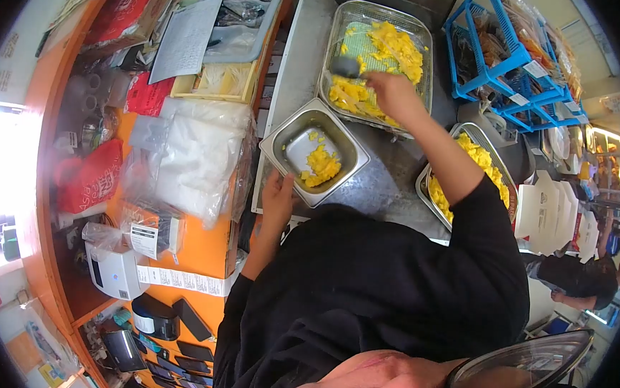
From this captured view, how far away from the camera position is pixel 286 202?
15.78 inches

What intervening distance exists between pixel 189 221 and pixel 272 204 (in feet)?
1.096

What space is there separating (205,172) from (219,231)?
16.5 cm

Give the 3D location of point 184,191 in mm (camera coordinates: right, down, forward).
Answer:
(-331, -7, 515)

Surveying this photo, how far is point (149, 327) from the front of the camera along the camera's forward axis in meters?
0.515

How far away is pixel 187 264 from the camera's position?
0.571 meters

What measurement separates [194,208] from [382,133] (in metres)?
0.513

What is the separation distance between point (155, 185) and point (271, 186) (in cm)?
39.2

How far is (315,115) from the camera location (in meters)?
0.461

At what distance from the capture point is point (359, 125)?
50.9 cm

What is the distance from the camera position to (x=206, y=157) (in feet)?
1.729

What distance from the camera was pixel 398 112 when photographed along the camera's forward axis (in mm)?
319

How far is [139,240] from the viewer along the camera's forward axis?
0.437 m

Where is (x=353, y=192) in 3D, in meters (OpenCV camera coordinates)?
(0.109, -0.004, 0.542)

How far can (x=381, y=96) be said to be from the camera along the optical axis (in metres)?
0.329

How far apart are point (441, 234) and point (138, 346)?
1332 millimetres

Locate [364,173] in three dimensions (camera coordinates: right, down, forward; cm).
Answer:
(13.5, -5.2, 53.9)

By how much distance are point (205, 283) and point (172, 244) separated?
0.152 meters
